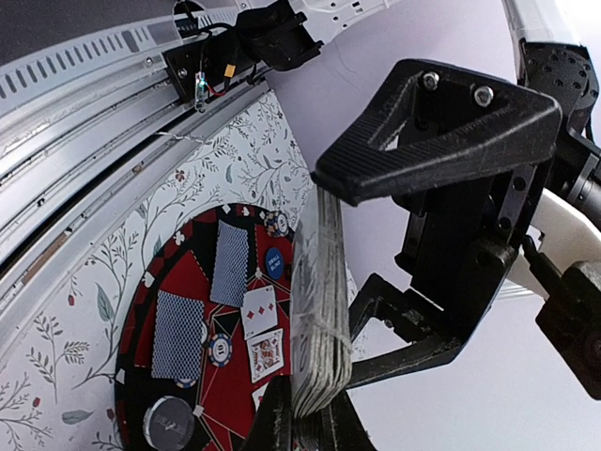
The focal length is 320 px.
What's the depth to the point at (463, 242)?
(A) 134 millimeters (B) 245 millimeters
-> (A)
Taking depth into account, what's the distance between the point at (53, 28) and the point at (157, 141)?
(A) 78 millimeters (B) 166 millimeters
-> (B)
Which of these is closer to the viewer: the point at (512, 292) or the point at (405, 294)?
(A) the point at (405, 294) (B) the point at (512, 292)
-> (A)
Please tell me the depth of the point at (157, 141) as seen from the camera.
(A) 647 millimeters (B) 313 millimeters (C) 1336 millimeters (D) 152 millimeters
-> (B)
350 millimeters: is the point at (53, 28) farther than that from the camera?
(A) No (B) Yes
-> (A)
